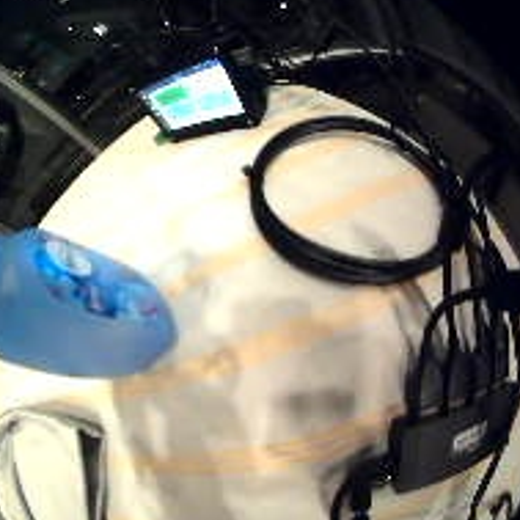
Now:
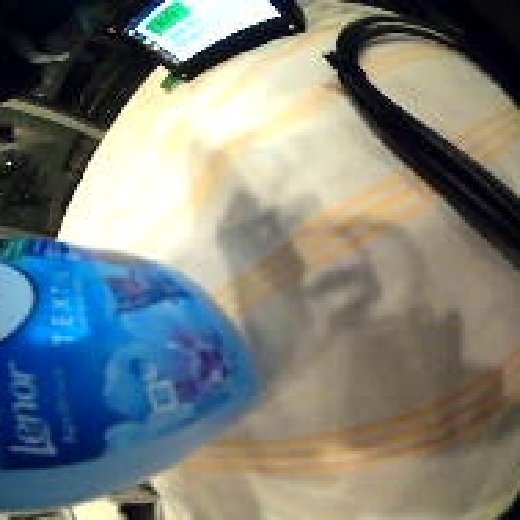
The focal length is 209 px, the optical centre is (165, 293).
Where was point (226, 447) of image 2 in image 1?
[156, 369]
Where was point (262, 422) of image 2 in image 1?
[176, 350]
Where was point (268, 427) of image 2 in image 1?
[178, 353]
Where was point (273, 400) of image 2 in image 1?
[181, 337]
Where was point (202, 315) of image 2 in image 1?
[150, 289]
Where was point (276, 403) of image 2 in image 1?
[183, 338]
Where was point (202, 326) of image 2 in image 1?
[149, 293]
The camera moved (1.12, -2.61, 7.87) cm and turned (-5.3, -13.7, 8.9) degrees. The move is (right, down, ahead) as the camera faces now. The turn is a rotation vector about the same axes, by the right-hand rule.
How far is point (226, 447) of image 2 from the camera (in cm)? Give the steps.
Same point in image 1: (156, 369)
Lens distortion: too large to triangulate
Depth by eye ≈ 7.6 cm
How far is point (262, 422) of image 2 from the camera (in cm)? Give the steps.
Same point in image 1: (176, 350)
Lens distortion: too large to triangulate
Depth by eye ≈ 6.7 cm
